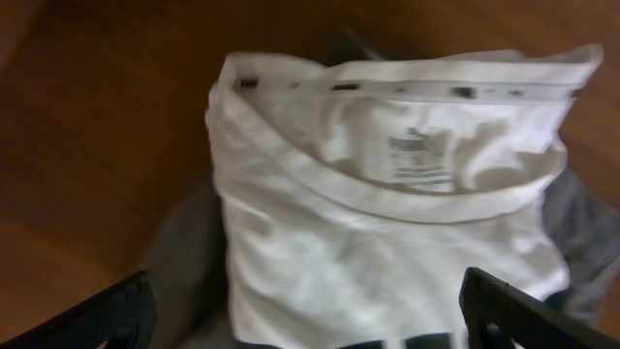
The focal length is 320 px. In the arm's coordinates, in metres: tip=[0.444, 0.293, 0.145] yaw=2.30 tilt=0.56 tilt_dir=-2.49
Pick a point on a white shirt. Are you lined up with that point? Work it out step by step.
White shirt: pixel (388, 213)
Where the gripper would land: (300, 238)
Gap right in the image ≈ 0.039 m
Gap up in the image ≈ 0.021 m
Image right, in the arm's axes = (cos(yaw), sin(yaw)) = (cos(2.30), sin(2.30)) = (-0.666, 0.746)
Image up, in the arm's axes = (-sin(yaw), cos(yaw)) = (-0.746, -0.666)
Move = gap right × image right + gap up × image up = 0.039 × (-0.666, 0.746) + 0.021 × (-0.746, -0.666) = (-0.042, 0.015) m
Goal = tip + move = (0.444, 0.293) + (-0.042, 0.015) = (0.402, 0.308) m
Distance to move = √((-0.042)² + 0.015²) = 0.045 m
Lined up (within 0.02 m)? 0.045 ≥ 0.02, so no
